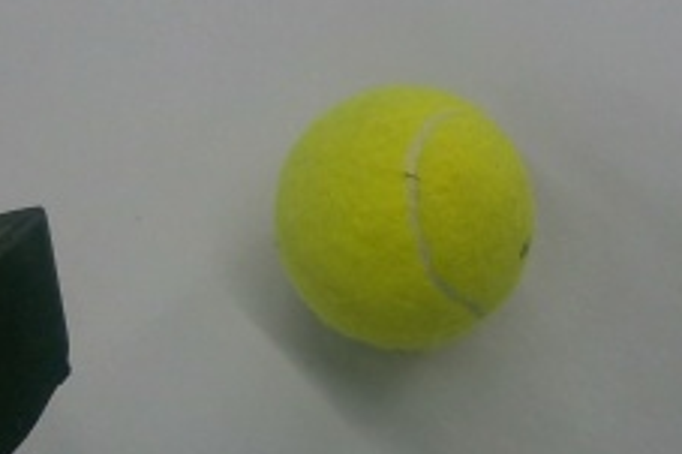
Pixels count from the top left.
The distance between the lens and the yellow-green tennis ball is 0.140m.
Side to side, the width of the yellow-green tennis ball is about 0.060m.
